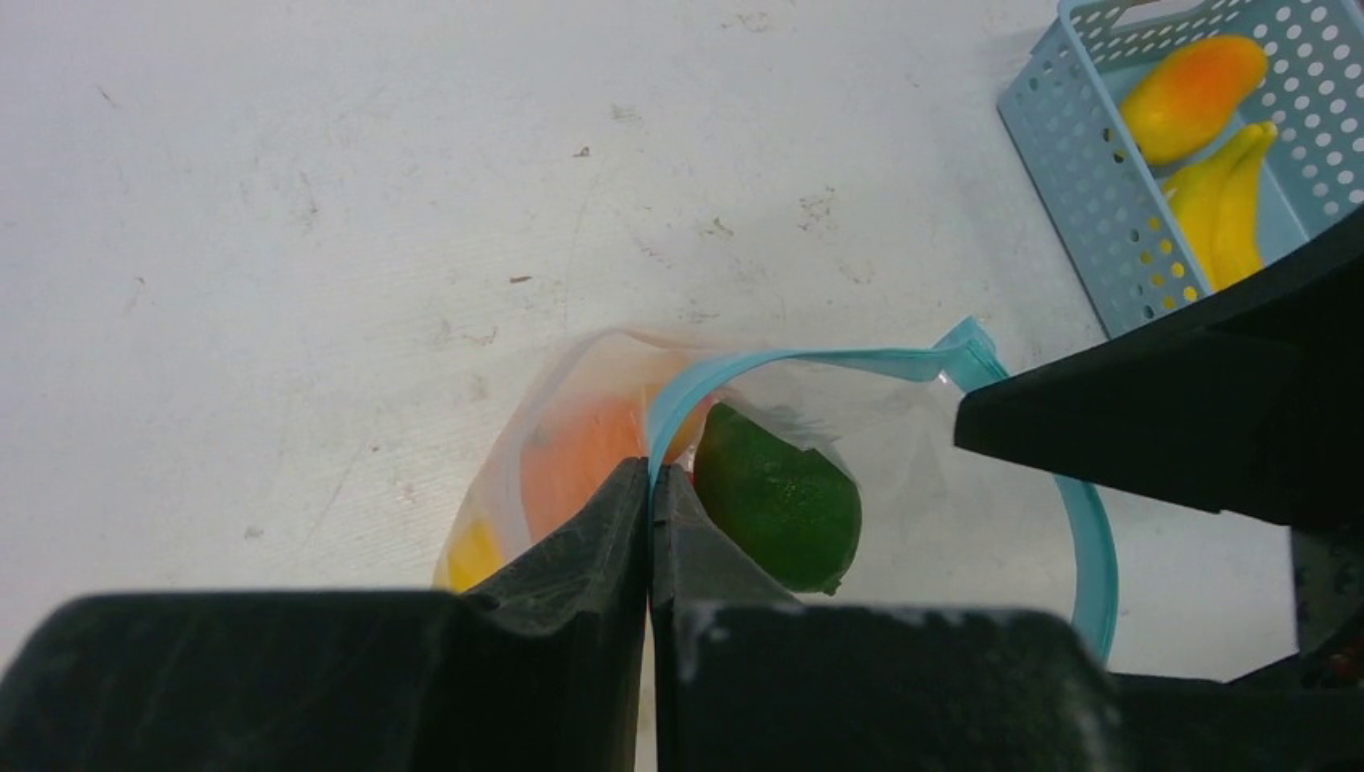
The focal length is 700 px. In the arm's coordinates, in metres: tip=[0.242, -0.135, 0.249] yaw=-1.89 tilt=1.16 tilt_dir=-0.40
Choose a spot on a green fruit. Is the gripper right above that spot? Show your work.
Green fruit: pixel (779, 497)
Where the gripper would land: (598, 541)
Offset right in the image ≈ 0.066 m
Offset up in the image ≈ 0.011 m
Image right, in the arm's axes = (cos(yaw), sin(yaw)) = (cos(-1.89), sin(-1.89)) = (-0.314, -0.949)
Image up, in the arm's axes = (-sin(yaw), cos(yaw)) = (0.949, -0.314)
Move = offset right × image right + offset up × image up = 0.066 × (-0.314, -0.949) + 0.011 × (0.949, -0.314) = (-0.010, -0.066) m
Target = tip + move = (0.242, -0.135) + (-0.010, -0.066) = (0.232, -0.201) m
Distance to move = √((-0.010)² + (-0.066)²) = 0.067 m
Lined up (within 0.02 m)? 0.067 ≥ 0.02, so no
